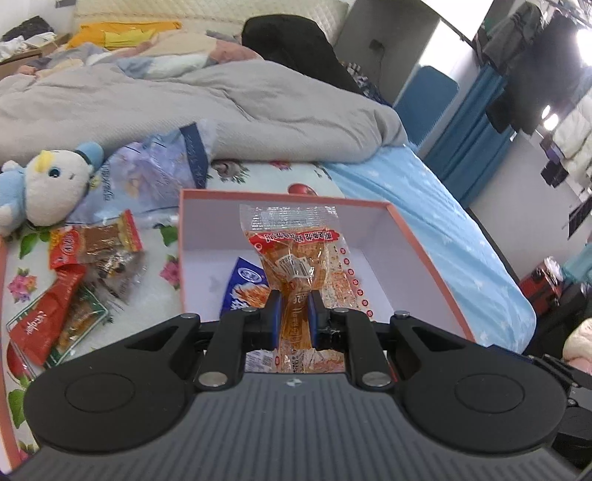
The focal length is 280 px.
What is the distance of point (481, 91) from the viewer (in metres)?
1.761

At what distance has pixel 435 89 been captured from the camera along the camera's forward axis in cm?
147.4

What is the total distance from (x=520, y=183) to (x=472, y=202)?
1.772 feet

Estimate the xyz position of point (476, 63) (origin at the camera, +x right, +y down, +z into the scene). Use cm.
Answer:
(149.6, -140.5, 160.9)

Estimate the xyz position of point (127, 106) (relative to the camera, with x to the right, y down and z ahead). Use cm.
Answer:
(-36.8, -27.6, 48.0)

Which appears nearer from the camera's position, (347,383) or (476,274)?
(347,383)

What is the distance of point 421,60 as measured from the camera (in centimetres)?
151.2

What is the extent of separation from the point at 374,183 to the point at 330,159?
0.437 ft

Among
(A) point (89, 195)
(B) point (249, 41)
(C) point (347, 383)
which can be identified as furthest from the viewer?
(B) point (249, 41)

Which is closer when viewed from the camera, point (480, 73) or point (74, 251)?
point (74, 251)

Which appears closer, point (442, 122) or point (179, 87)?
point (179, 87)

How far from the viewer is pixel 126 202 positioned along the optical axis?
1.237ft

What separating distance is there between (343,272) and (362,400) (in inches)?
4.70

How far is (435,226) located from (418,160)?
450 mm

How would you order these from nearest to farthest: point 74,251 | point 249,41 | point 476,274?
point 74,251, point 476,274, point 249,41

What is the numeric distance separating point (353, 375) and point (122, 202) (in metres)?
0.431

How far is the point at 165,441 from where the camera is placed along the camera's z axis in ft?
0.121

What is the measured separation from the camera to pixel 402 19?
1509mm

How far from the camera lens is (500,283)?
62.3cm

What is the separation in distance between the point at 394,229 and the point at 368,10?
199.3 centimetres

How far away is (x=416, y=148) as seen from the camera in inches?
63.84

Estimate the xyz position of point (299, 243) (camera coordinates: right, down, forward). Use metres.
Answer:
(0.002, 0.006, 0.170)

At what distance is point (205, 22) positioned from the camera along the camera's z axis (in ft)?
4.188
